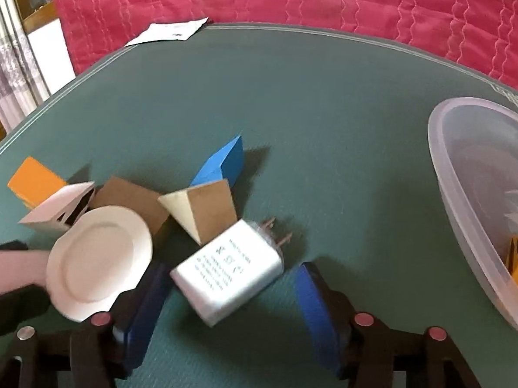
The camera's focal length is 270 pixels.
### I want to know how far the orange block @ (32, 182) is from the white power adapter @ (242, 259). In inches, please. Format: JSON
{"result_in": 6.3}

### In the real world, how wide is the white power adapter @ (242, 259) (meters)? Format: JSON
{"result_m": 0.031}

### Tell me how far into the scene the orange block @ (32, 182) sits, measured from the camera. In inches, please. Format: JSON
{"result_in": 6.1}

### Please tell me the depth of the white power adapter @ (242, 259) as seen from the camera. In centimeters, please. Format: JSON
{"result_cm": 11.4}

